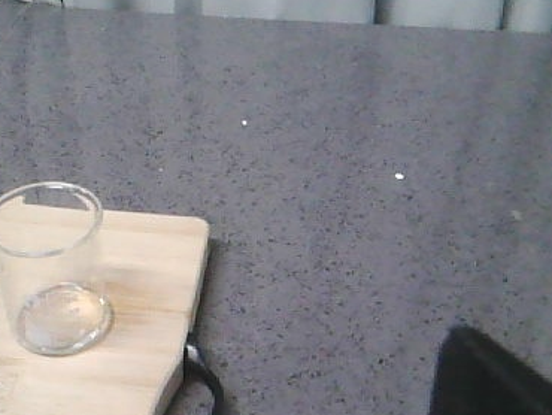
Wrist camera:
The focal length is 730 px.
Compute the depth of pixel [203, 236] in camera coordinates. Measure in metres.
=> 0.386 meters
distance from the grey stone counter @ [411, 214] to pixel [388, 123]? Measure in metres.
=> 0.108 meters
